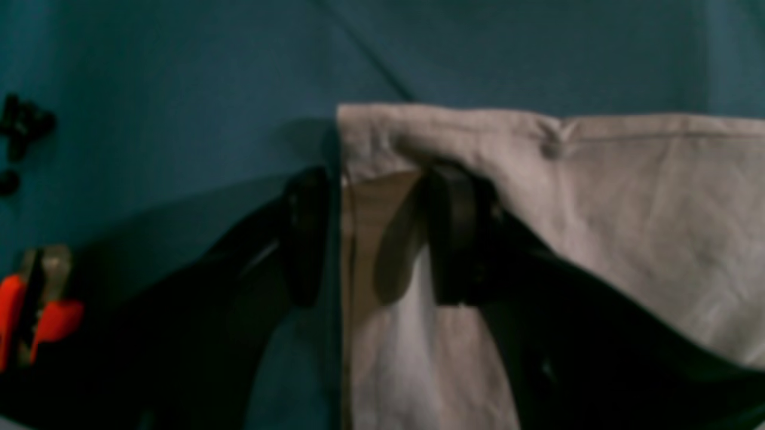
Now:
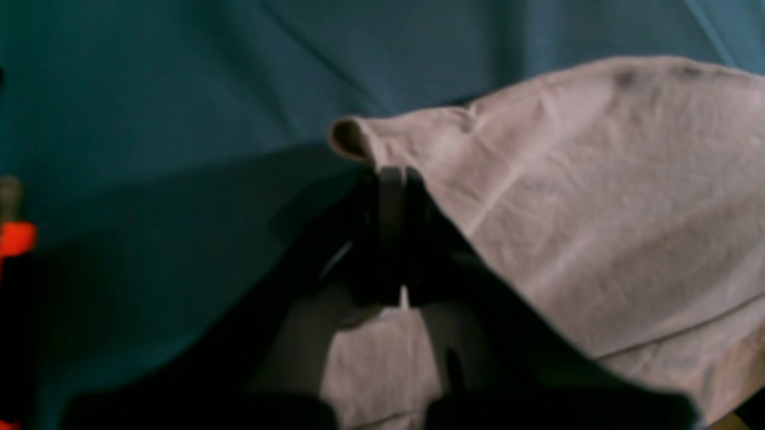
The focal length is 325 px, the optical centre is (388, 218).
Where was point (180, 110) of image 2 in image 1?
[230, 160]
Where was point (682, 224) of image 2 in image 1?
out of view
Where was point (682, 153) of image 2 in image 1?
out of view
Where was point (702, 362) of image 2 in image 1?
out of view
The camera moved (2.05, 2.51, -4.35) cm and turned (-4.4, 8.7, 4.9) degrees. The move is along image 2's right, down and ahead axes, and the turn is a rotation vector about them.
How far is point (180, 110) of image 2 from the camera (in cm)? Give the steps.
In image 1: (230, 160)
Lens distortion: small
With the camera's turn undone = (230, 160) rotated by (4.4, -8.7, -4.9) degrees = (154, 145)
Parallax in y = 145 − 110 = 35 px
Pixels from centre = 145 − 218 = -73 px
Depth = (focal length × move down − pixels from centre × move ahead) ÷ parallax = (325 × 2.51 − (-73) × (-4.35)) ÷ 35 = (815.75 − 317.55) ÷ 35 = 498.2 ÷ 35 = 14.2 cm
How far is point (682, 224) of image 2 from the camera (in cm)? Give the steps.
In image 1: out of view, so can't triangulate
Estimated depth ≈ 20.3 cm
